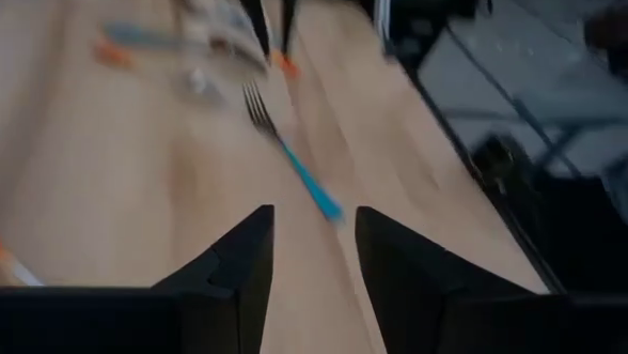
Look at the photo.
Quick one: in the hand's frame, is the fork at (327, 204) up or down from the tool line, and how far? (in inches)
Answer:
Shift 3.5 inches down.
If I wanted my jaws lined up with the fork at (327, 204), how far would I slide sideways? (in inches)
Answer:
Approximately 1.0 inches right.
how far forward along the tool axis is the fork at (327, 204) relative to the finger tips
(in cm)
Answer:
It's 19.4 centimetres.
